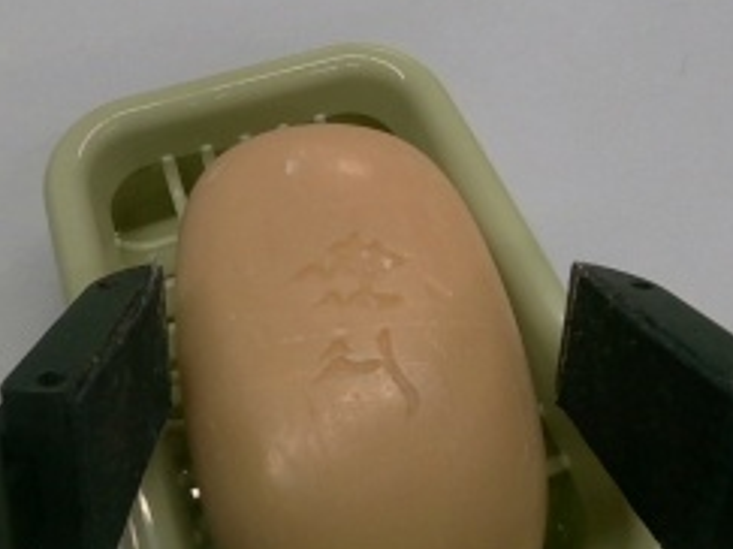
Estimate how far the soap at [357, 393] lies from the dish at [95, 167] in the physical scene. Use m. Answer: 0.080
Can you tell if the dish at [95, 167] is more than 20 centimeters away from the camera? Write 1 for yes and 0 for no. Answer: 0
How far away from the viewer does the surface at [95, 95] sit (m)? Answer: 0.168
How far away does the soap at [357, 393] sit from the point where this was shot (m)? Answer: 0.074
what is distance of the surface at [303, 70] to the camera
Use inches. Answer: 5.4
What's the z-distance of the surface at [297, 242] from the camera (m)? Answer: 0.083
